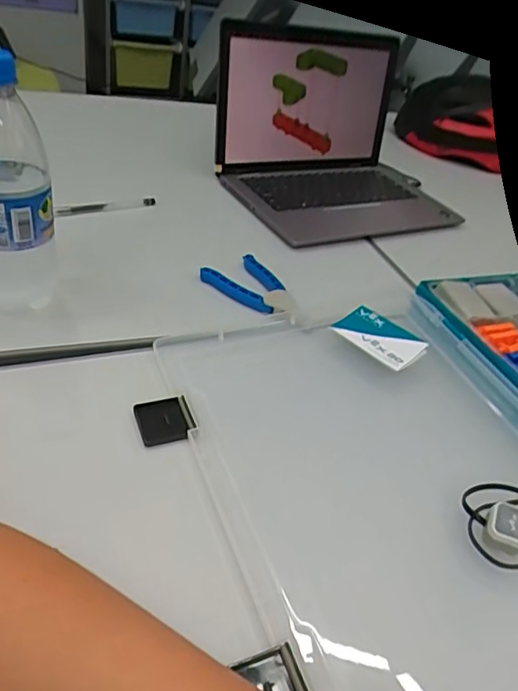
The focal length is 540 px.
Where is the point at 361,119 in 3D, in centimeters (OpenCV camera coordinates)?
(14.2, -31.2, 74.8)

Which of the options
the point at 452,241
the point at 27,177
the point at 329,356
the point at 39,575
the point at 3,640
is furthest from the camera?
the point at 452,241

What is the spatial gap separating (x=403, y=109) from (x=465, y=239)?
1.136 feet

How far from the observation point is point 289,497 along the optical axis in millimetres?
473

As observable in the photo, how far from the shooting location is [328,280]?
1.839 feet

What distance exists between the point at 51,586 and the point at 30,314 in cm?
29.0

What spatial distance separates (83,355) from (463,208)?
55.7cm

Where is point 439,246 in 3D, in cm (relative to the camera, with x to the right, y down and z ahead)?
(23.4, -12.8, 70.3)

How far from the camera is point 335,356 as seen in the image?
1.606ft

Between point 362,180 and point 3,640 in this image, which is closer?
point 3,640

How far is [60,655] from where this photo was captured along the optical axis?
225 millimetres

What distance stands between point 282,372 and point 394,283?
0.487 ft

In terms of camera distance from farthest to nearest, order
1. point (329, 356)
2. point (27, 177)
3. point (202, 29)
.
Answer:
point (202, 29), point (329, 356), point (27, 177)

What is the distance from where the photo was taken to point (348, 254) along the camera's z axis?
613mm

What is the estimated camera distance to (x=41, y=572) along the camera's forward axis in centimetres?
25.5

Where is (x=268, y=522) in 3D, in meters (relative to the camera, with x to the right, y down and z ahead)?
(0.009, 0.153, 0.468)

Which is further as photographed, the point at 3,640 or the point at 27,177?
the point at 27,177

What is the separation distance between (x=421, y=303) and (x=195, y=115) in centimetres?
69.3

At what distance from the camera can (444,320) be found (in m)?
0.493

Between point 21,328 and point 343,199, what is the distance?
0.428 meters

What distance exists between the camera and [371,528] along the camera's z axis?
1.528 ft

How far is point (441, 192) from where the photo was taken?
77.7 cm
